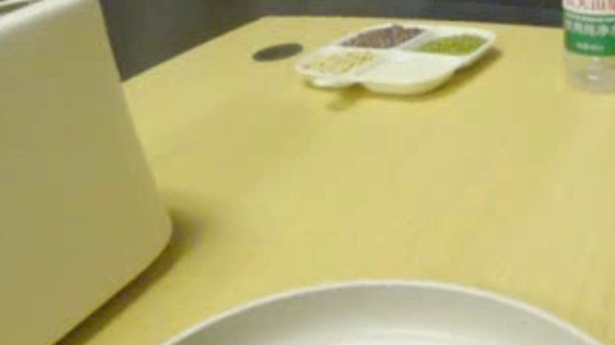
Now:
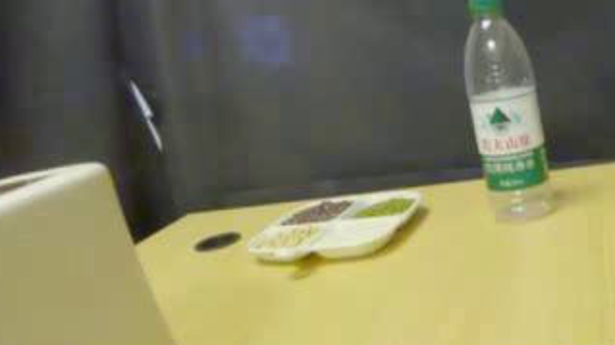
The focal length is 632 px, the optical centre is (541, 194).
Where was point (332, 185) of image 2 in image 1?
[419, 6]
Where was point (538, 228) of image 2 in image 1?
[607, 104]
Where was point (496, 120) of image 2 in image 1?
out of view
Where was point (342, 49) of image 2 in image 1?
out of view
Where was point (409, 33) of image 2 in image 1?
out of view
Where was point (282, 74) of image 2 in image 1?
out of view
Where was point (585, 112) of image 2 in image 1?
out of view
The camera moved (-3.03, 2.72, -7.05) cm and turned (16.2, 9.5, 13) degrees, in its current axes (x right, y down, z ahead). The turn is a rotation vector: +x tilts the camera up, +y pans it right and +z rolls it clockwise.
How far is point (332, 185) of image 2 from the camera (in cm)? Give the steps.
In image 1: (419, 6)
Lens distortion: too large to triangulate
Estimated depth ≈ 97.1 cm
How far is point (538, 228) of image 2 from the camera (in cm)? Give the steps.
In image 1: (607, 104)
Lens distortion: too large to triangulate
Estimated depth ≈ 57.8 cm
